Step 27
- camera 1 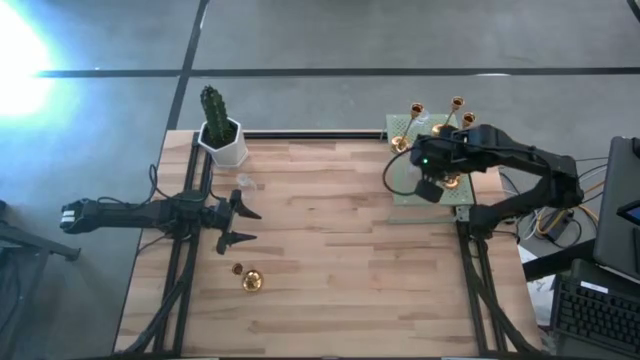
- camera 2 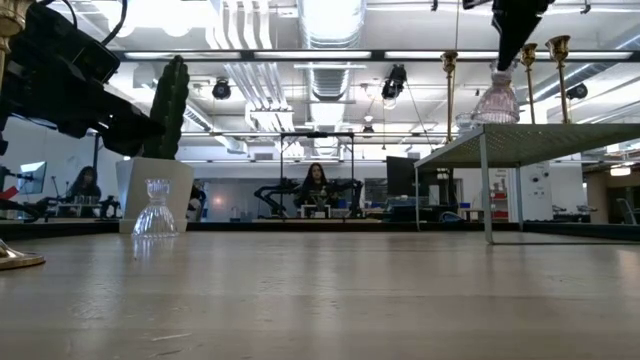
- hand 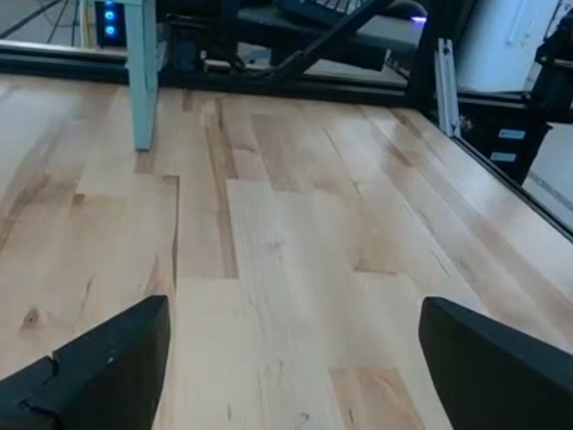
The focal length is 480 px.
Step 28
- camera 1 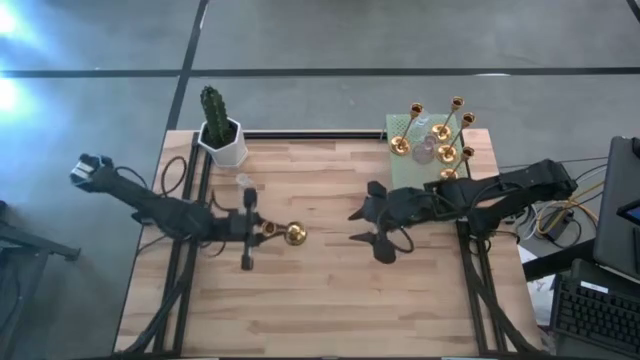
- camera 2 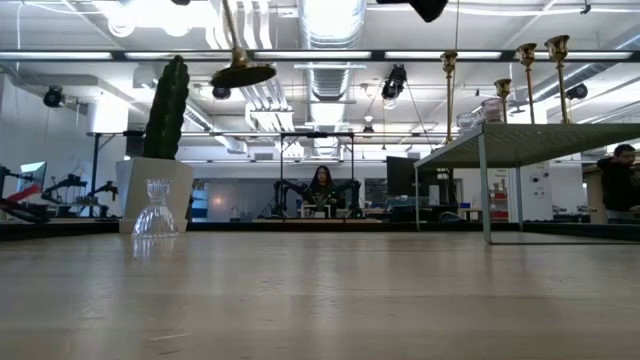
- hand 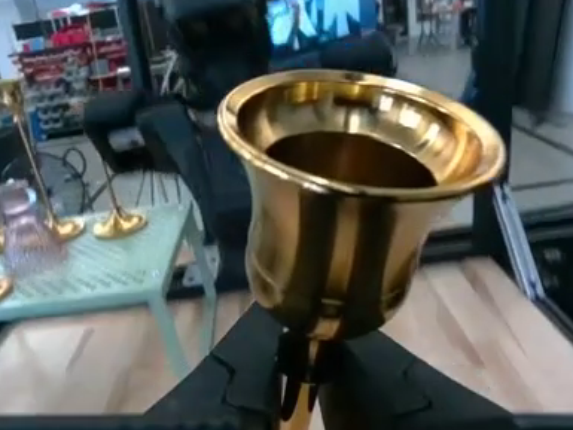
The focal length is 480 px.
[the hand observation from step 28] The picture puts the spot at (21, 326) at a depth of 689 millimetres.
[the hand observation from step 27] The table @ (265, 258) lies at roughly 335 millimetres from the camera.
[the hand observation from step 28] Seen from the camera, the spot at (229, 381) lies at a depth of 65 millimetres.
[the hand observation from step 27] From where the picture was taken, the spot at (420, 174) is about 487 millimetres away.
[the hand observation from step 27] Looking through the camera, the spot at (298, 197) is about 408 millimetres away.
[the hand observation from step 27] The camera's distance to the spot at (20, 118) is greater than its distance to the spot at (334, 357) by 164 millimetres.
